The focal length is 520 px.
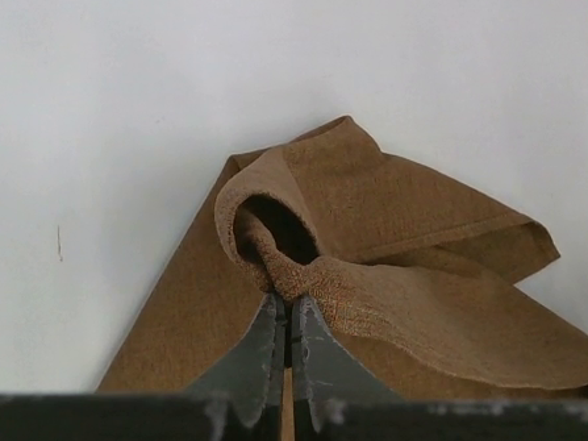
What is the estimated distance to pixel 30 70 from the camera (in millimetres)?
386

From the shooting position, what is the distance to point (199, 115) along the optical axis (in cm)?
39.7

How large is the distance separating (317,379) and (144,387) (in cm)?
28.1

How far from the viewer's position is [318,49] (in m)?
0.425

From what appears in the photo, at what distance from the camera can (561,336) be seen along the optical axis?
370 millimetres

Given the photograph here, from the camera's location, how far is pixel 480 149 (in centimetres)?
42.6

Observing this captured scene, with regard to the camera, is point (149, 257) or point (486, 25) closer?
point (149, 257)

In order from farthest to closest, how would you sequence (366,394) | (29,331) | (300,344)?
(29,331) > (300,344) > (366,394)

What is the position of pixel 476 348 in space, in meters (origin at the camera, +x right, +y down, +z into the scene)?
(0.122, 0.085, 0.340)

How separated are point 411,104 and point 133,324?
0.908 feet

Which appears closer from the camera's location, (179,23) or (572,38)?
(179,23)

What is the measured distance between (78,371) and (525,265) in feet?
1.113

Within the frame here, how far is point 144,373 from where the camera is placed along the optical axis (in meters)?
0.335

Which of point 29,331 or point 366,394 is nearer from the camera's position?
point 366,394

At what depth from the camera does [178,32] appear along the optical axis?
1.348 feet

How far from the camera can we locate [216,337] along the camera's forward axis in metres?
0.340

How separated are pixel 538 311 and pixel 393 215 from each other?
0.131 metres

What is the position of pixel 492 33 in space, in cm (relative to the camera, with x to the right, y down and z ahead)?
(17.4, -16.4, 45.5)

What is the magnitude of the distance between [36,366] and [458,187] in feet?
1.072

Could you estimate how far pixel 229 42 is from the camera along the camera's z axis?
16.34 inches

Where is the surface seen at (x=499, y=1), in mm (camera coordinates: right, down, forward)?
(183, -195, 464)

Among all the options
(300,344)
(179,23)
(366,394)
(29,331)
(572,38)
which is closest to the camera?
(366,394)

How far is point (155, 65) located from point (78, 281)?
0.175 metres
